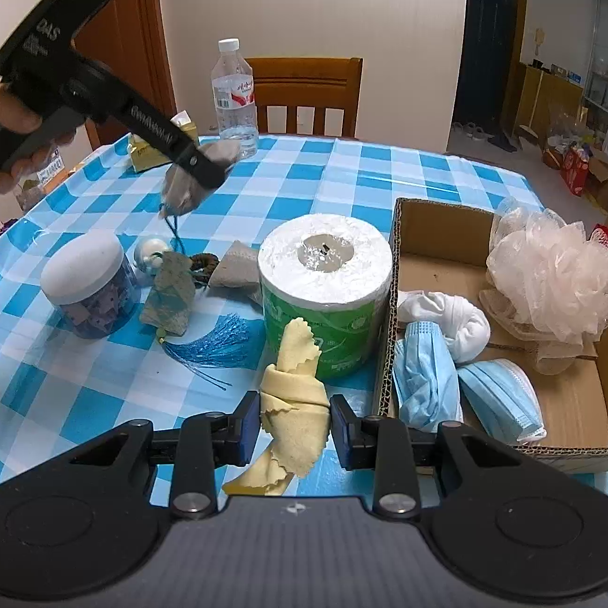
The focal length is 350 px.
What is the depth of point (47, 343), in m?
0.319
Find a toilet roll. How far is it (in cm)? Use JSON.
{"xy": [324, 269], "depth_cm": 23.4}
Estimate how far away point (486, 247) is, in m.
0.338
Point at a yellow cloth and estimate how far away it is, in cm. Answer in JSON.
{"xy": [293, 400], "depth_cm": 14.1}
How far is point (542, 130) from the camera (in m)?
2.429
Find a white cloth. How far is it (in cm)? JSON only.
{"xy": [465, 326], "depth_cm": 25.5}
